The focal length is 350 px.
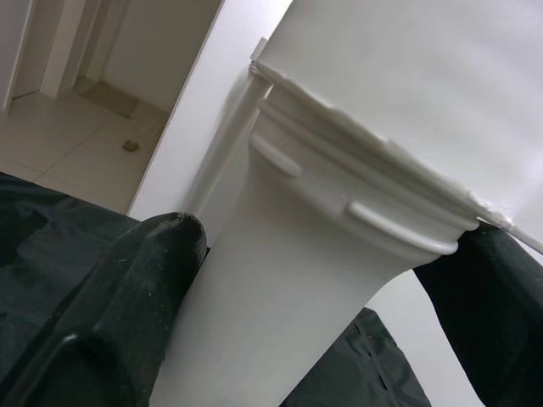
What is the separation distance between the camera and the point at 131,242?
0.07m

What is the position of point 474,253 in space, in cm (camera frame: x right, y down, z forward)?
(4.0, 1.0, 6.8)

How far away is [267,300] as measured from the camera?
0.07 m

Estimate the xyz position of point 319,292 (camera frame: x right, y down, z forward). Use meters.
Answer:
(0.009, 0.017, 0.066)

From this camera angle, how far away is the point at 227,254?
0.227 feet

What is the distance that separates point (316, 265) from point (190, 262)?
32 mm

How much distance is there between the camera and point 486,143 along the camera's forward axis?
56 millimetres

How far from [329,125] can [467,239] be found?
0.127 ft

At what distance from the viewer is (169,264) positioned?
2.88 inches

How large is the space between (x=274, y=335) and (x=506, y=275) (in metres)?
0.04

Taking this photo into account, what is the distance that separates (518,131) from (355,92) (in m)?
0.03

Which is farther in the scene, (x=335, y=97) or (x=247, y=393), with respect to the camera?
(x=247, y=393)

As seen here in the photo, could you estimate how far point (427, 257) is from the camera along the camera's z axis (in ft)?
0.20

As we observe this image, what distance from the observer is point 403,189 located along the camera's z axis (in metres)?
0.05

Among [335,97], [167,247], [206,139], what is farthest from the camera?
[206,139]

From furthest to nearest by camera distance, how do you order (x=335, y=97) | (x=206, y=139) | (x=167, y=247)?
(x=206, y=139), (x=167, y=247), (x=335, y=97)

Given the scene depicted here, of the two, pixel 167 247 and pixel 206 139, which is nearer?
pixel 167 247

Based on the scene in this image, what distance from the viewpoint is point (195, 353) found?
3.03 inches

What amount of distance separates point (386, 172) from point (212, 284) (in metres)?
0.04

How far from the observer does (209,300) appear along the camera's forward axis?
0.240ft

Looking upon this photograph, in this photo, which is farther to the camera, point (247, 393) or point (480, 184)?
point (247, 393)

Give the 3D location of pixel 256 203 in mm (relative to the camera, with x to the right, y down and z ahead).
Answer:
(-3, 0, 63)

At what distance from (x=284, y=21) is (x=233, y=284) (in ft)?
0.16
